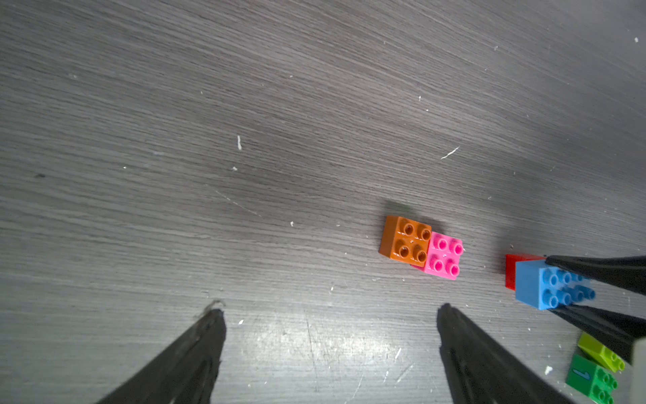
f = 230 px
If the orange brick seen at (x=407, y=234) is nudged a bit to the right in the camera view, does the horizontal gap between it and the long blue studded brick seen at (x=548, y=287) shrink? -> Yes.
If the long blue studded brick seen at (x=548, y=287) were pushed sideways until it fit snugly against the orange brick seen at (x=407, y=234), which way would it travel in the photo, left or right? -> Left.
